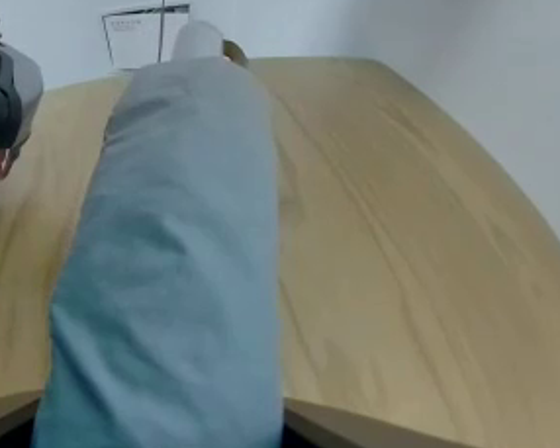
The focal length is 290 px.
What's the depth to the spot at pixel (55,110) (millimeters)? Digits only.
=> 247
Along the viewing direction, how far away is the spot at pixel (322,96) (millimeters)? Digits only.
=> 333
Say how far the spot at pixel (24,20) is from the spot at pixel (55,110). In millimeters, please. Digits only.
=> 883
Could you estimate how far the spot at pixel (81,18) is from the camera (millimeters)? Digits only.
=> 732
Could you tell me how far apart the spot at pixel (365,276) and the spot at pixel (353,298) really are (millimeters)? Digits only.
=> 18
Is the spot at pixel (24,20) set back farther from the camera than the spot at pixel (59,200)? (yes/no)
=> yes
